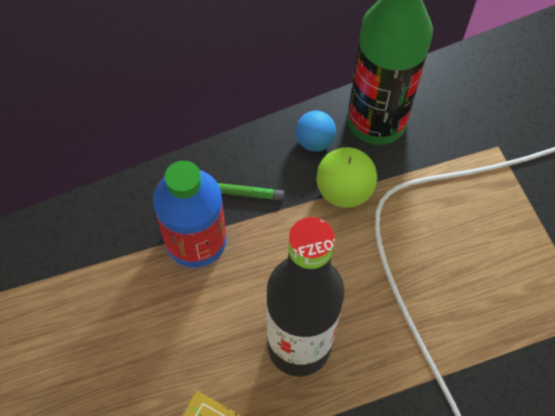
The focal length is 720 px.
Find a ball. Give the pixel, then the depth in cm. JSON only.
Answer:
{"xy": [315, 130], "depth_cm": 74.4}

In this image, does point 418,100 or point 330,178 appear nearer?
point 330,178

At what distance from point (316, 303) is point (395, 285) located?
0.647 feet

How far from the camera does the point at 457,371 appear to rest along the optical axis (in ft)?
2.183

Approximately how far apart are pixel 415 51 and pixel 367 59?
0.160 ft

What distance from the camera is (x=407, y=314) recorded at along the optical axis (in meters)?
0.686

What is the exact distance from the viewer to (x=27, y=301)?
2.282 ft

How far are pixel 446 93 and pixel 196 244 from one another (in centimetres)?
34.8

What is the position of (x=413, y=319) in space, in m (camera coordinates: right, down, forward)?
(0.130, 0.107, 0.689)

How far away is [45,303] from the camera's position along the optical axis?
695 mm

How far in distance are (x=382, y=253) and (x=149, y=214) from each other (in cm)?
24.0

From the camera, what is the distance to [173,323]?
2.250 feet

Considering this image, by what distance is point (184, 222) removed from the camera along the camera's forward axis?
63.4cm

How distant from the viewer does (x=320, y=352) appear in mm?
609

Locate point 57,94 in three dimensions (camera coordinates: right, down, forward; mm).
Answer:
(-314, -162, 1048)

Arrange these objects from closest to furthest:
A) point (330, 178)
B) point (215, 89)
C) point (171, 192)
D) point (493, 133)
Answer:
point (171, 192), point (330, 178), point (493, 133), point (215, 89)

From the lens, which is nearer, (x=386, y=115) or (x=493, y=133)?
(x=386, y=115)

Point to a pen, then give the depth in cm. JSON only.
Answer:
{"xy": [251, 191], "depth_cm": 74.3}

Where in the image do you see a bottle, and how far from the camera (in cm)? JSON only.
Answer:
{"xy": [190, 215], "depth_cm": 63.1}

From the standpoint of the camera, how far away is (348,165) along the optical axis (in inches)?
27.72
